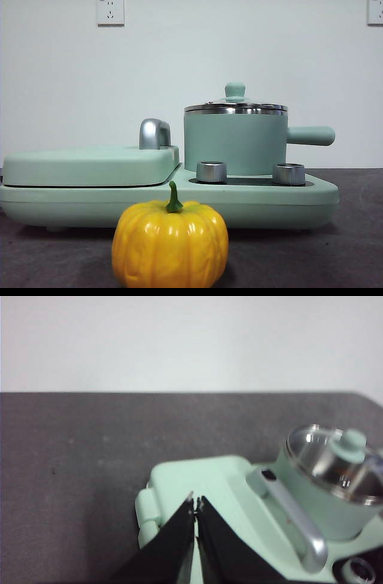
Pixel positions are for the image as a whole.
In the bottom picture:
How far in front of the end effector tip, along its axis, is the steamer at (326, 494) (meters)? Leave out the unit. 0.196
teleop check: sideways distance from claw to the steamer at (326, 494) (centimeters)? 16.5 to the right
